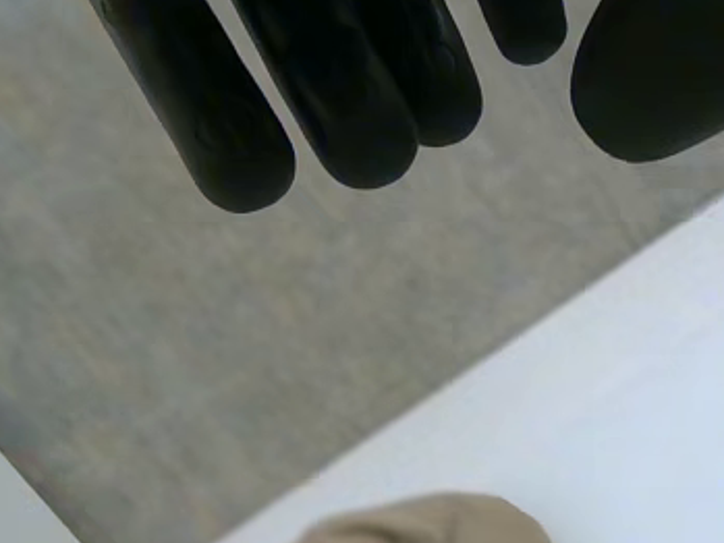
(1) If I'm looking through this camera, how far away is point x=453, y=204?
(a) 0.723 m (b) 0.385 m
Solution: a
(2) What's the camera's distance to point x=162, y=390?
(a) 0.449 m (b) 0.734 m
Solution: b
(3) How far would I have to move to get from point x=511, y=268 to point x=453, y=204 in a straight line?
(a) 0.085 m (b) 0.058 m
Solution: a
(4) depth from camera for point x=7, y=299
(a) 2.822 m (b) 1.112 m (c) 1.772 m (d) 0.698 m
Solution: d
(5) Estimate depth: point x=511, y=268.
(a) 0.749 m (b) 1.620 m (c) 0.347 m
Solution: a
(6) the depth at point x=619, y=204?
(a) 0.749 m (b) 1.146 m (c) 1.751 m
Solution: a
(7) So how far away from us is point x=59, y=231 in this picture?
(a) 0.688 m (b) 0.365 m (c) 0.194 m
Solution: a
